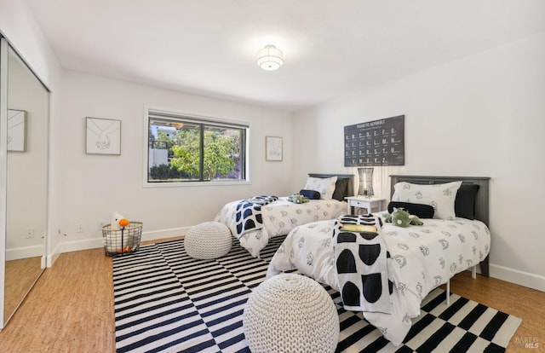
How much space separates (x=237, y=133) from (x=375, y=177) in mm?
2639

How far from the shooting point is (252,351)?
1.37 m

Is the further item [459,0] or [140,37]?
[140,37]

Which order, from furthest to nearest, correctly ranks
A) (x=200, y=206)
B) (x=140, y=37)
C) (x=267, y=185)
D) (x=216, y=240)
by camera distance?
1. (x=267, y=185)
2. (x=200, y=206)
3. (x=216, y=240)
4. (x=140, y=37)

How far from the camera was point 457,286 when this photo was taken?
7.68ft

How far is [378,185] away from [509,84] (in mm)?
1794

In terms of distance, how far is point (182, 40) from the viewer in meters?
2.48

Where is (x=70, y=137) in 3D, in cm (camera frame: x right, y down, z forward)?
(-267, -51, 325)

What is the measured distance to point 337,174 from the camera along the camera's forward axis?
434cm

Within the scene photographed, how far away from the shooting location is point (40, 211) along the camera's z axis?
2.42 m

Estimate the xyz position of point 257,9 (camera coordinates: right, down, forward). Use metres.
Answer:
(-0.12, -1.36, 2.00)

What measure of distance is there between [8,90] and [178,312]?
2.00 meters

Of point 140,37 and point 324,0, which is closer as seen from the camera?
point 324,0

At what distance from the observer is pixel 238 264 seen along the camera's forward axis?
111 inches

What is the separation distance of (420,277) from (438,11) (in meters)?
2.08

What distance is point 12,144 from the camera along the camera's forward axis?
181cm

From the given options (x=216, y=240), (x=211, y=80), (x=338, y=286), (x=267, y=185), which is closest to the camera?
(x=338, y=286)

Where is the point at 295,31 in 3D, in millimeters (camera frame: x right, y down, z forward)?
(220, -1356, 2309)

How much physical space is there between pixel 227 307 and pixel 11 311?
5.19 ft

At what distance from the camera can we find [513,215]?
96.4 inches

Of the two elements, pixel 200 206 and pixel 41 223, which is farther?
pixel 200 206

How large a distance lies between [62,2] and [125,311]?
8.17 ft

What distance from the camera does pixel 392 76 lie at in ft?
10.9
